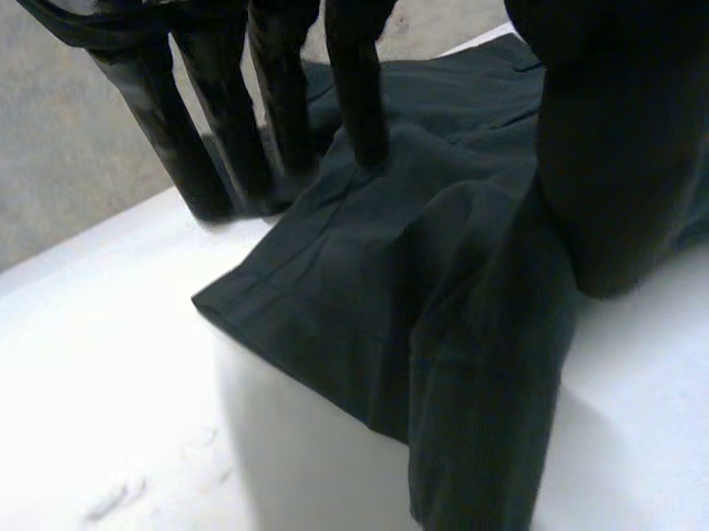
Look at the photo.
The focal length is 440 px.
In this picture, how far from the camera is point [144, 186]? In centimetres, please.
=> About 66.1 cm
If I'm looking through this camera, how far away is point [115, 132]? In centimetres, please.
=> About 62.0 cm
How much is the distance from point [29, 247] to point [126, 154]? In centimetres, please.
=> About 19.5 cm
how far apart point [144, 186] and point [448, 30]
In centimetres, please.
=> About 58.0 cm
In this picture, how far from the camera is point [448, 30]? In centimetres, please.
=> About 76.6 cm
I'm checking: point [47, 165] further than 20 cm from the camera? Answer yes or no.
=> Yes
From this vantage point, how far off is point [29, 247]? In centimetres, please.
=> About 62.7 cm
